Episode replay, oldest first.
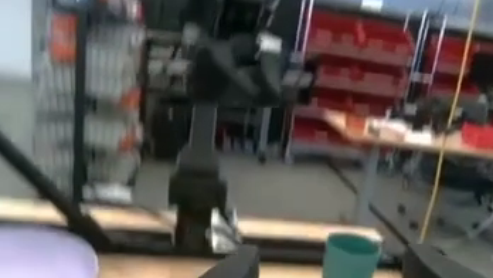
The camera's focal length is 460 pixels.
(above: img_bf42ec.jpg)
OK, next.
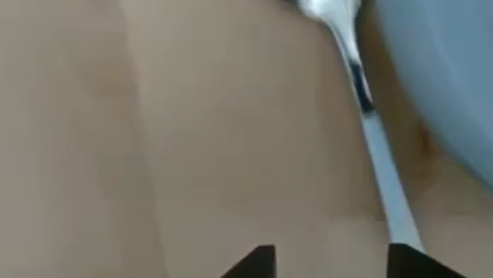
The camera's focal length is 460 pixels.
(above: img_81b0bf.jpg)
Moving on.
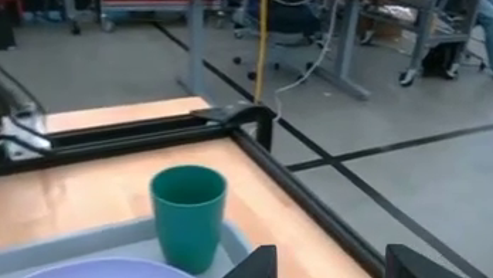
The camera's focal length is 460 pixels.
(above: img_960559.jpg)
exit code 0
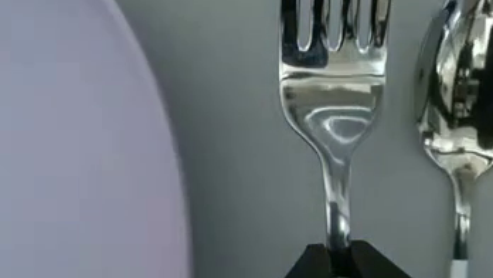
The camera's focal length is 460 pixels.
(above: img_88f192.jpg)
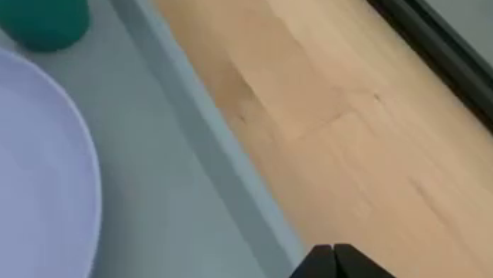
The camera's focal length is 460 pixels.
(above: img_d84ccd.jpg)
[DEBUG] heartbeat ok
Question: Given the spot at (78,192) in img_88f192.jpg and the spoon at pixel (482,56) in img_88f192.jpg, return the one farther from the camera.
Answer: the spot at (78,192) in img_88f192.jpg

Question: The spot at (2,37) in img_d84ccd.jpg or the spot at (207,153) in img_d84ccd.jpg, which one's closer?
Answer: the spot at (207,153) in img_d84ccd.jpg

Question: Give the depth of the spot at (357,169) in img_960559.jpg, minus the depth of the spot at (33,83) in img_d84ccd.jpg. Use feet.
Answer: 6.9 ft

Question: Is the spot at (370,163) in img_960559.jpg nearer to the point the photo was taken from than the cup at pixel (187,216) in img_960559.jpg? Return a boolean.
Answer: false

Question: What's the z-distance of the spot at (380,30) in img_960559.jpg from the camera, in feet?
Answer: 14.9 ft

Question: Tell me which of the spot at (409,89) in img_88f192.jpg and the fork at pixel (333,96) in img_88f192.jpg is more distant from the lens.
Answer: the spot at (409,89) in img_88f192.jpg

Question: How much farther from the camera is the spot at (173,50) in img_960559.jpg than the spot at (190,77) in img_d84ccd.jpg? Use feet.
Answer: 12.2 ft

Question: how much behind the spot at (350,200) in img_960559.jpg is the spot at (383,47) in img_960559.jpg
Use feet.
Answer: 8.1 ft

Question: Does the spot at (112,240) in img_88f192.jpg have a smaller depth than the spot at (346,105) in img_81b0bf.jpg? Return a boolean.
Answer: false

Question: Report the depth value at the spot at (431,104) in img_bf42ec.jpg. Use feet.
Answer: 9.5 ft

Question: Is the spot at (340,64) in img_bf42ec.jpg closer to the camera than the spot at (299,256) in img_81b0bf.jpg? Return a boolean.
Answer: false

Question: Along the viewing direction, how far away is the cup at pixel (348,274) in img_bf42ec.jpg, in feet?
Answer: 1.9 ft

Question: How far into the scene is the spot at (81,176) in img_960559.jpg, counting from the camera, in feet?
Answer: 2.2 ft

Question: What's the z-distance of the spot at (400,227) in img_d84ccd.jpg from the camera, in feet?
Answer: 0.8 ft

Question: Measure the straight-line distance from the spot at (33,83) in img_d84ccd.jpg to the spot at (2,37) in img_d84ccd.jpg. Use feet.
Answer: 0.2 ft

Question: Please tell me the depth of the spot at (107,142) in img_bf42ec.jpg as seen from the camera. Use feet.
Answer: 9.4 ft

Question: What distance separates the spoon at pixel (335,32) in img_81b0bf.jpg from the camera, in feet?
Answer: 0.4 ft

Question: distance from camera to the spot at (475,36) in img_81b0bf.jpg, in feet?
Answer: 0.4 ft

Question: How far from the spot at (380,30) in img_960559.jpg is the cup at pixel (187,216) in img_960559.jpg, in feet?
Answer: 14.6 ft

